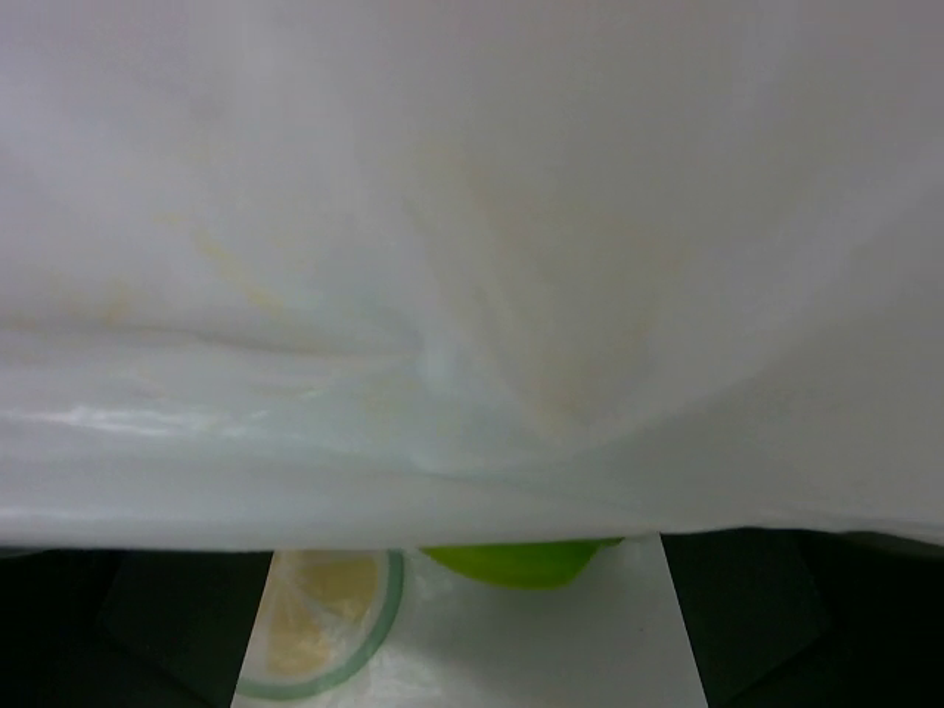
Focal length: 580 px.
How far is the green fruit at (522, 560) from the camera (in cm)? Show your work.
Physical span ≈ 1.2 cm
Edge pixels: (522, 544), (524, 588)
Span in the image = √((524 - 522)² + (588 - 544)²) = 44 px
Distance from the camera = focal length × physical span / span in the image = 580 × 1.2 / 44 = 15.8 cm
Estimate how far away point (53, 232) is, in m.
0.188
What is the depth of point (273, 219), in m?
0.191
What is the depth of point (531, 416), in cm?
17.2
